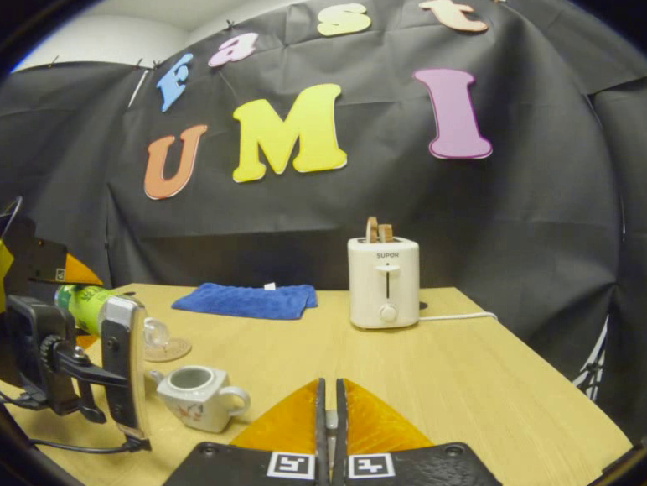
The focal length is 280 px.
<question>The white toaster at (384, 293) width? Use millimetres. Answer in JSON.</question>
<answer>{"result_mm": 120}</answer>
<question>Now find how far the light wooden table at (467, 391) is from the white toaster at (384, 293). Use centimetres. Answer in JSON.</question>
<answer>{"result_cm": 23.9}</answer>
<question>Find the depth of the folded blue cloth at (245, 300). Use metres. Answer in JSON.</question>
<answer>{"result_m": 0.641}</answer>
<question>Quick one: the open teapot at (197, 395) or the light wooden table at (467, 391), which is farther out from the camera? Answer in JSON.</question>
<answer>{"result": "light wooden table"}</answer>
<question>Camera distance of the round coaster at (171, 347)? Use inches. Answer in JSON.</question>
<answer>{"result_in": 15.5}</answer>
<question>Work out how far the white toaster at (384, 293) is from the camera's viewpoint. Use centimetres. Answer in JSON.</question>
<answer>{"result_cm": 45.7}</answer>
